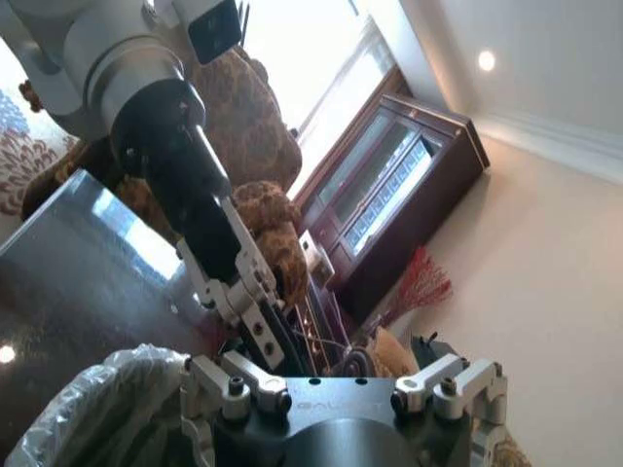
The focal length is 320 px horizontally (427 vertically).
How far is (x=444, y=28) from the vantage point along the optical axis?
9.918 feet

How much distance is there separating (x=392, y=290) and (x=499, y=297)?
0.944 m

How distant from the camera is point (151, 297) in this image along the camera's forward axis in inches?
30.58

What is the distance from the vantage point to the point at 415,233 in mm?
2873

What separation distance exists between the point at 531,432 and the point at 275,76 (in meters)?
3.538

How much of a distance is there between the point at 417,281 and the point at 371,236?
50.7 centimetres

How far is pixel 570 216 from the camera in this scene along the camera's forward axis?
217.3cm

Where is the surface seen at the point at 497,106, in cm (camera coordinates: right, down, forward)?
(173.7, -94.5, 299.0)

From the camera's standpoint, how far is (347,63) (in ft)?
13.045

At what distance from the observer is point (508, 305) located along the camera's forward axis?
2.193 metres

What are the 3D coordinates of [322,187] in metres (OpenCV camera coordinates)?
(0.100, -0.511, 4.175)

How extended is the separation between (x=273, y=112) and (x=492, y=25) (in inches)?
74.68

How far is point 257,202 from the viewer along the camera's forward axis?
1.703m

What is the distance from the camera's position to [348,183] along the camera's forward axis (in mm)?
3700

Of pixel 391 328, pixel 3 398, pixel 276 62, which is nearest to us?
pixel 3 398

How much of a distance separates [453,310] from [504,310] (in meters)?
0.374

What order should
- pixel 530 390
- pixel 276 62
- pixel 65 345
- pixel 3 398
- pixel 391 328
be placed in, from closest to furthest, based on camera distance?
1. pixel 3 398
2. pixel 65 345
3. pixel 530 390
4. pixel 391 328
5. pixel 276 62

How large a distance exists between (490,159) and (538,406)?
171.8cm

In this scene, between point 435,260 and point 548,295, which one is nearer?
point 548,295

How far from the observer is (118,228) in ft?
2.713

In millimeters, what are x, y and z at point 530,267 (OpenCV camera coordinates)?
(1510, 148, 2208)

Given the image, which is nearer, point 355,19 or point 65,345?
point 65,345

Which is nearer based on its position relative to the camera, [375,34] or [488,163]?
[488,163]
